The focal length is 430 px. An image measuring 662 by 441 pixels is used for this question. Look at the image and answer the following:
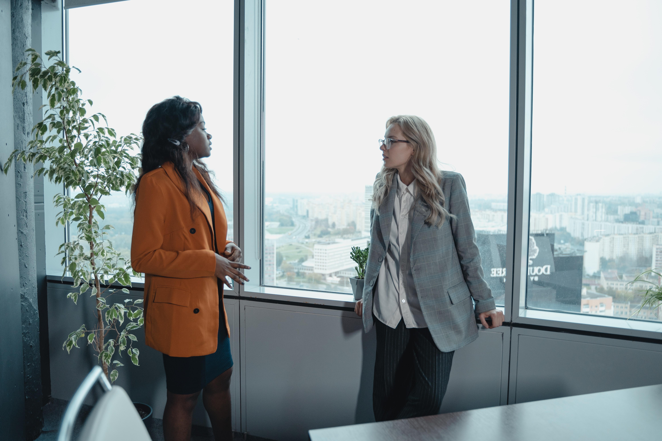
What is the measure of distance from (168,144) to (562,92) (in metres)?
1.89

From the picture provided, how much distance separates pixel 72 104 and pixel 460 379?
98.7 inches

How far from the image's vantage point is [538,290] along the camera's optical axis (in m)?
2.16

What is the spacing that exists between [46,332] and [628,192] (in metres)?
3.63

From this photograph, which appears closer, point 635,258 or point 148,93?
point 635,258

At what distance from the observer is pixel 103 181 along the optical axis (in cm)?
235

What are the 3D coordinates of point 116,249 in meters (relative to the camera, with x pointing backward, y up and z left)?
(-2.96, -0.20, 1.49)

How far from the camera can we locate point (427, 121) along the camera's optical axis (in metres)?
2.34

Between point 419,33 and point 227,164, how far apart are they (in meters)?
1.37

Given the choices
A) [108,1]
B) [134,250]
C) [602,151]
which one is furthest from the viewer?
[108,1]

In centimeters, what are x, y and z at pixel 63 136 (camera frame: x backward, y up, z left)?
(-258, 51, 163)

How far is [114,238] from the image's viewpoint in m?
3.00

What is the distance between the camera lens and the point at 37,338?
260 cm

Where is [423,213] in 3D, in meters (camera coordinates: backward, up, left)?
(-1.77, 0.03, -0.39)

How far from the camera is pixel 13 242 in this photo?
7.62 feet

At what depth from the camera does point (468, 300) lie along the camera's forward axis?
5.98 feet

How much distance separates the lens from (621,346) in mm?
1898

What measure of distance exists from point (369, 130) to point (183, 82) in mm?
1302

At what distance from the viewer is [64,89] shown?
2.28 m

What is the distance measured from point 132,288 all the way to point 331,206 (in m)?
1.41

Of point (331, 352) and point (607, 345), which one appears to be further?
point (331, 352)

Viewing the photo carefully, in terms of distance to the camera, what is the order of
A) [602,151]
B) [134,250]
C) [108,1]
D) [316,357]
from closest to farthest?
[134,250] → [602,151] → [316,357] → [108,1]

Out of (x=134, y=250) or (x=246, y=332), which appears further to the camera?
(x=246, y=332)
